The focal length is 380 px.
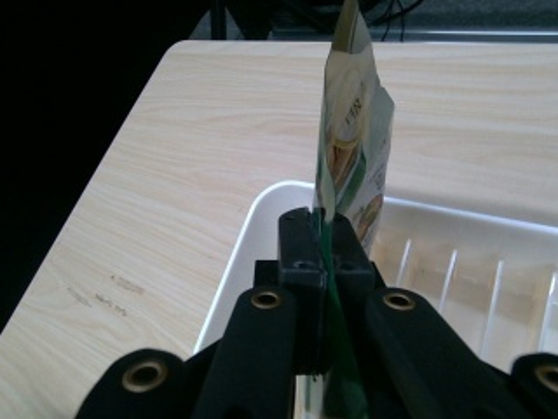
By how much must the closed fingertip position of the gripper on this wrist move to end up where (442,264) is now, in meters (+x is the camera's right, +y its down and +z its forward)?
(0.099, 0.029, 0.134)

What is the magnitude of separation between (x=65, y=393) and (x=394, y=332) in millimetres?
399

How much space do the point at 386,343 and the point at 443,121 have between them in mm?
292

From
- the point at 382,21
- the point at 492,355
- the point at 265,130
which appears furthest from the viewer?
the point at 382,21

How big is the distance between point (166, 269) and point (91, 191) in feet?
0.56

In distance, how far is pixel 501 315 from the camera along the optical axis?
24.1 centimetres

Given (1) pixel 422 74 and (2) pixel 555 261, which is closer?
(2) pixel 555 261

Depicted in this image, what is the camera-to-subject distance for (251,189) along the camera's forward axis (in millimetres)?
362

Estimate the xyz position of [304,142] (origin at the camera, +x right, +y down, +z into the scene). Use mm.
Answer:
(24, -64, 360)

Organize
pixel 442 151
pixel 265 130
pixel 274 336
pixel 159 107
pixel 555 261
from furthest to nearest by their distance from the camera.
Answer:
pixel 159 107 > pixel 265 130 > pixel 442 151 > pixel 555 261 > pixel 274 336

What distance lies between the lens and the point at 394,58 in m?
0.36

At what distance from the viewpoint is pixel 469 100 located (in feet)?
1.02

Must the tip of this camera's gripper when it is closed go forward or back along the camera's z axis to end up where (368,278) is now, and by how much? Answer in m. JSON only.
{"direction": "back", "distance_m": 0.032}

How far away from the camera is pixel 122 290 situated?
37.6 centimetres

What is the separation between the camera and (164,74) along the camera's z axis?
0.49m

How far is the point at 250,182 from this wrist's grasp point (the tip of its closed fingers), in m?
0.26

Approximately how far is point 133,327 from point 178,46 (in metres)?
0.36

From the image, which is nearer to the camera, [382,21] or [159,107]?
[159,107]

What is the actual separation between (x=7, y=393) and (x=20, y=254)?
0.23m

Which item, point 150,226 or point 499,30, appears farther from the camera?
point 499,30

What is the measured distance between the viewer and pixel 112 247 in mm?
406

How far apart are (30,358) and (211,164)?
0.915 feet

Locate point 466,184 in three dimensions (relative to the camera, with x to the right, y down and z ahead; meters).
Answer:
(0.140, -0.019, 0.286)

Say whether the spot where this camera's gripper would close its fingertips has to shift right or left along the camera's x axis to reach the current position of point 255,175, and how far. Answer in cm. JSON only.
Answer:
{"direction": "left", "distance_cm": 2.9}

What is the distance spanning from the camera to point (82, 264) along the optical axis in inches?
16.29

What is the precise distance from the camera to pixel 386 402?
61mm

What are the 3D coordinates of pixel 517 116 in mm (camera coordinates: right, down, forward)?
(181, -71, 291)
